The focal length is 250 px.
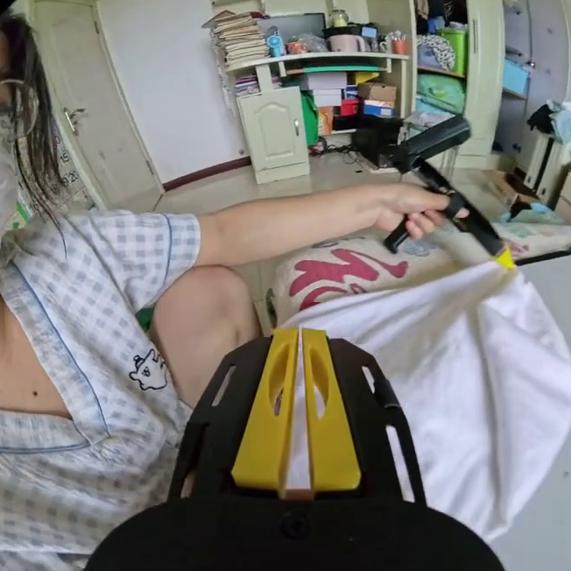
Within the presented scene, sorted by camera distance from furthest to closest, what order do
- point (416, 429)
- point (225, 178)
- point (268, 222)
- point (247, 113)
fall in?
1. point (225, 178)
2. point (247, 113)
3. point (268, 222)
4. point (416, 429)

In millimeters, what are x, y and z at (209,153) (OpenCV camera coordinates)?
(-898, -1602, 2715)

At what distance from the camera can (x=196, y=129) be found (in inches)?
96.72

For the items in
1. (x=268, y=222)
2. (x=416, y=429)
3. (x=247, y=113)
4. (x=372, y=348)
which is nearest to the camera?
(x=416, y=429)

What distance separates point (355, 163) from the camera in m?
2.431

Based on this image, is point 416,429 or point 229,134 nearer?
point 416,429

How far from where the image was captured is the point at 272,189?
223.6 centimetres

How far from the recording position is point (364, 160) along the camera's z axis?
2.395 m

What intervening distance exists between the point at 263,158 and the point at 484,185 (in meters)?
2.208

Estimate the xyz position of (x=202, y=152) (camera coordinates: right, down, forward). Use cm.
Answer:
(-98.0, -161.4, 269.4)

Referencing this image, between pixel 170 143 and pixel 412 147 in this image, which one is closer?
pixel 412 147

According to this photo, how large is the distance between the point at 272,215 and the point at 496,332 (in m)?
0.364

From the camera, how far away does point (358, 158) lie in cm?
246.2

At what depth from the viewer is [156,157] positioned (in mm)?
2609

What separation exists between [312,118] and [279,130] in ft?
1.301

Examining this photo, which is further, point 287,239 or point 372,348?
point 287,239

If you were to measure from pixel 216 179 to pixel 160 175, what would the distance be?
0.799m

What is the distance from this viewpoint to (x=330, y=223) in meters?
0.398

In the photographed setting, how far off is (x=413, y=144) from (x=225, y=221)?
0.337m

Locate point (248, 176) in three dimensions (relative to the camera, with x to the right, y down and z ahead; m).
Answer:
(-0.406, -1.202, 2.596)

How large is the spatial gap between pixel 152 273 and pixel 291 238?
0.231m

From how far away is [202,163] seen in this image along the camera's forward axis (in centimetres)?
279.1

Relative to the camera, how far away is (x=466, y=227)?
32.4cm
